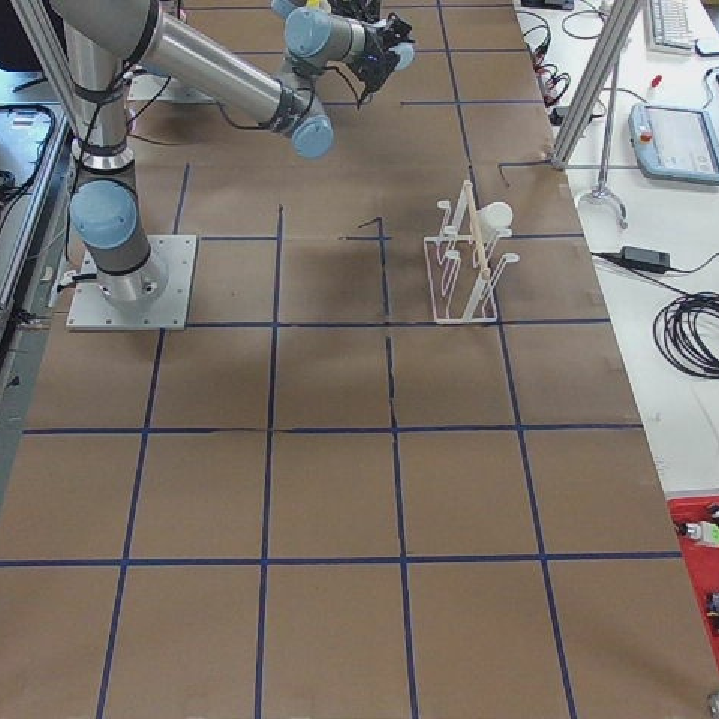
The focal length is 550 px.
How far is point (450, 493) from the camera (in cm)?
100.0
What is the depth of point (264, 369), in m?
1.13
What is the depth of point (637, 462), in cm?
102.3
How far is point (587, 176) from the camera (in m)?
1.50
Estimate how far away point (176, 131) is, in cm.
147.5
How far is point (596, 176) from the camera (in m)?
1.48
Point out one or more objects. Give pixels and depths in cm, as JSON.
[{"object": "white ikea cup", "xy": [495, 219], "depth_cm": 112.6}, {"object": "aluminium frame post", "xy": [616, 29], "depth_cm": 110.0}, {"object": "teach pendant tablet", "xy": [679, 144], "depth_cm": 151.8}, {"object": "white wire cup rack", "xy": [457, 297], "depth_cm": 119.6}, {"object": "black power adapter", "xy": [656, 261], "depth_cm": 132.7}, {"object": "coiled black cable", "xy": [709, 333], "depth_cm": 124.3}]
